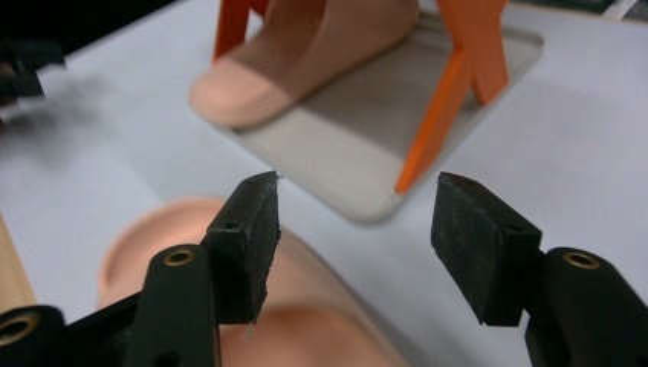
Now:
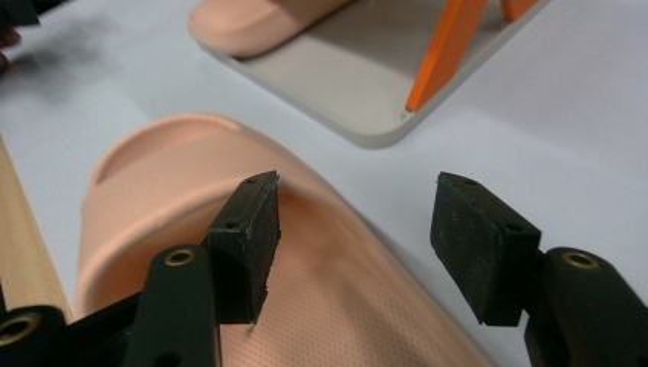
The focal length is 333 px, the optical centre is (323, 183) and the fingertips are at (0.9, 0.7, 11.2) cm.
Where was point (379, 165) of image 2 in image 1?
[372, 244]
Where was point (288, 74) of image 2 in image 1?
[283, 148]
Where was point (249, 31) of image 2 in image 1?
[247, 106]
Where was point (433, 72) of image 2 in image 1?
[423, 151]
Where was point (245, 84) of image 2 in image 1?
[243, 156]
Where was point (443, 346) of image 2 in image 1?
out of view
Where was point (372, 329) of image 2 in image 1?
out of view
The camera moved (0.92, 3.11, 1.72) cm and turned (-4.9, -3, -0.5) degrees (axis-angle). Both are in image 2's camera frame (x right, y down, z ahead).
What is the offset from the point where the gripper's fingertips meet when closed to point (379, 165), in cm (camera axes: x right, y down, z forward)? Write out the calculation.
Match in image 1: (372, 244)
Lens distortion: small
Corrected for the turn = (372, 244) rotated by (4.9, 3, 0.5) degrees = (389, 216)
Parallax in y = 216 - 165 = 51 px
Pixels from centre = 216 - 183 = 33 px
Depth = (focal length × move down - pixels from centre × move ahead) / parallax = (333 × 3.11 - 33 × 1.72) / 51 = (1035.63 - 56.76) / 51 = 978.87 / 51 = 19.2 cm
Right of the camera = (x - centre x) × depth / focal length = (379 - 323) × 19.2 / 333 = 3.2 cm
Down from the camera = (y - centre y) × depth / focal length = (165 - 183) × 19.2 / 333 = -1.0 cm
Offset = (right, down, depth) - fingertips = (3.2, -1.0, 19.2) - (0.9, 0.7, 11.2) = (2.3, -1.7, 8.0) cm
Between the fingers? no
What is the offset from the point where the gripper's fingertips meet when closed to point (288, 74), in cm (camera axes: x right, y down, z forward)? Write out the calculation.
Match in image 1: (283, 148)
Lens distortion: small
Corrected for the turn = (283, 148) rotated by (4.9, 3, 0.5) degrees = (301, 119)
Parallax in y = 119 - 74 = 45 px
Pixels from centre = 119 - 183 = -64 px
Depth = (focal length × move down - pixels from centre × move ahead) / parallax = (333 × 3.11 - (-64) × 1.72) / 45 = (1035.63 - (-110.08)) / 45 = 1145.71 / 45 = 25.5 cm
Right of the camera = (x - centre x) × depth / focal length = (288 - 323) × 25.5 / 333 = -2.7 cm
Down from the camera = (y - centre y) × depth / focal length = (74 - 183) × 25.5 / 333 = -8.3 cm
Offset = (right, down, depth) - fingertips = (-2.7, -8.3, 25.5) - (0.9, 0.7, 11.2) = (-3.6, -9.0, 14.3) cm
Between the fingers? no
